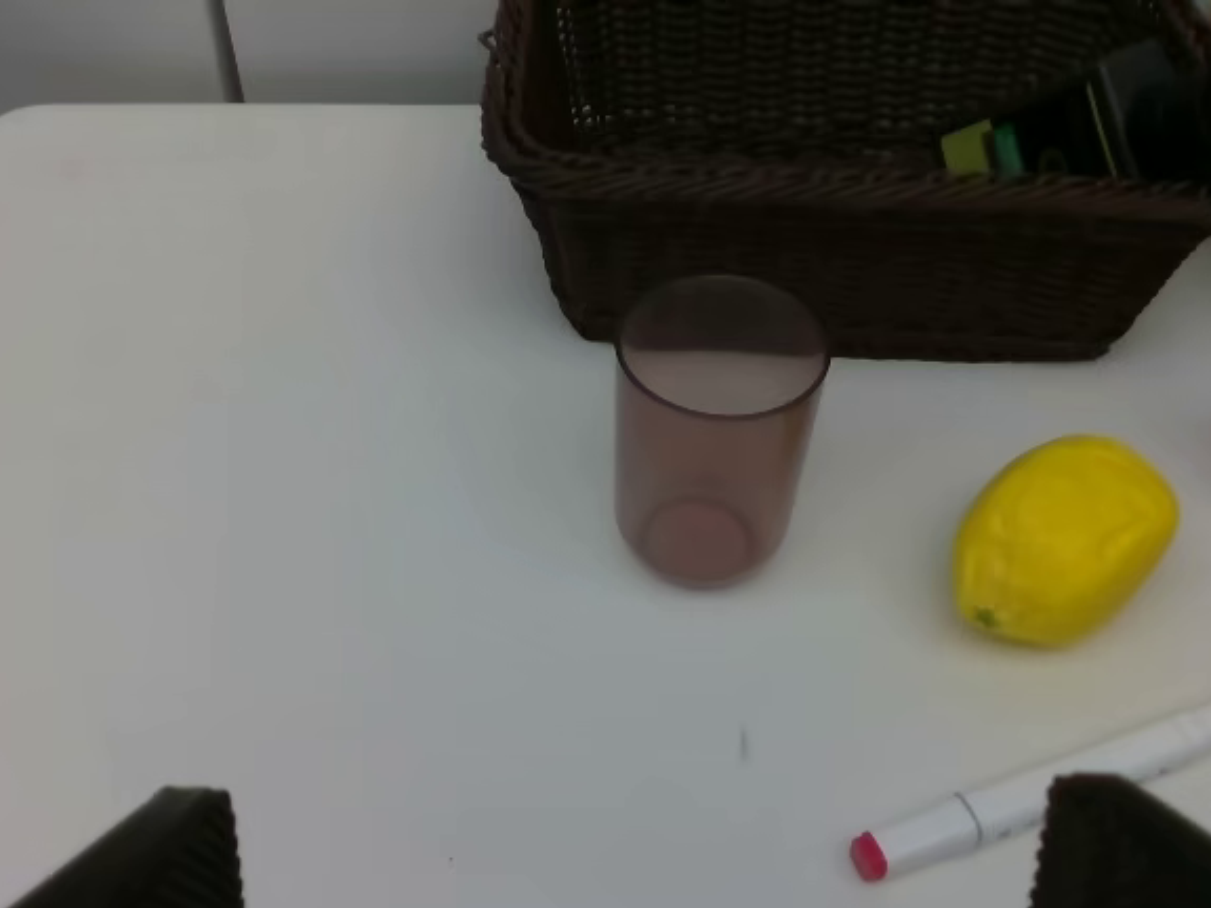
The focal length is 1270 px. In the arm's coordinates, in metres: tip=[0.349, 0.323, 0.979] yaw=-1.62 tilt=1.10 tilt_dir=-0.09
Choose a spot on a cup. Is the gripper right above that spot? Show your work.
Cup: at (724, 358)
Where the gripper would land: below the image
Gap right in the image ≈ 0.049 m
Gap up in the image ≈ 0.236 m
Image right, in the arm's axes = (cos(yaw), sin(yaw)) = (cos(-1.62), sin(-1.62)) = (-0.049, -0.999)
Image up, in the arm's axes = (-sin(yaw), cos(yaw)) = (0.999, -0.049)
Move = gap right · image right + gap up · image up = 0.049 · (-0.049, -0.999) + 0.236 · (0.999, -0.049) = (0.233, -0.061) m
New position = tip + move = (0.349, 0.323) + (0.233, -0.061) = (0.582, 0.262) m
Length of the move = √(0.233² + (-0.061)²) = 0.241 m
Lined up (within 0.02 m)? 0.241 ≥ 0.02, so no
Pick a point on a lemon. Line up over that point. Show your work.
Lemon: at (1069, 526)
Where the gripper would land: below the image
Gap right in the image ≈ 0.162 m
Gap up in the image ≈ 0.202 m
Image right, in the arm's axes = (cos(yaw), sin(yaw)) = (cos(-1.62), sin(-1.62)) = (-0.049, -0.999)
Image up, in the arm's axes = (-sin(yaw), cos(yaw)) = (0.999, -0.049)
Move = gap right · image right + gap up · image up = 0.162 · (-0.049, -0.999) + 0.202 · (0.999, -0.049) = (0.194, -0.172) m
New position = tip + move = (0.349, 0.323) + (0.194, -0.172) = (0.543, 0.151) m
Length of the move = √(0.194² + (-0.172)²) = 0.259 m
Lined up already (within 0.02 m)? 0.259 ≥ 0.02, so no
